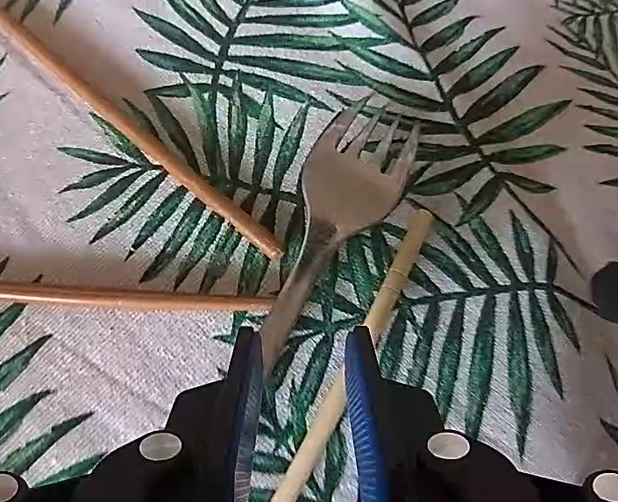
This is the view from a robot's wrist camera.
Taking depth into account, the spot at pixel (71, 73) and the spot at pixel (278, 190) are 3.2 inches apart.
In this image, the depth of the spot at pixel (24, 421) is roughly 4.8 inches.
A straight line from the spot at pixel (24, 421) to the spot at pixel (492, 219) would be 5.9 inches long.
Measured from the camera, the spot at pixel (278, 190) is 6.2 inches away.
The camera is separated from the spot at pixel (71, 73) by 6.3 inches.
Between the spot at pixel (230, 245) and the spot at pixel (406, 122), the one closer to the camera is the spot at pixel (230, 245).
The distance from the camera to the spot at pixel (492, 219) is 6.4 inches.
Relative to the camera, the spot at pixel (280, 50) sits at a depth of 7.0 inches.
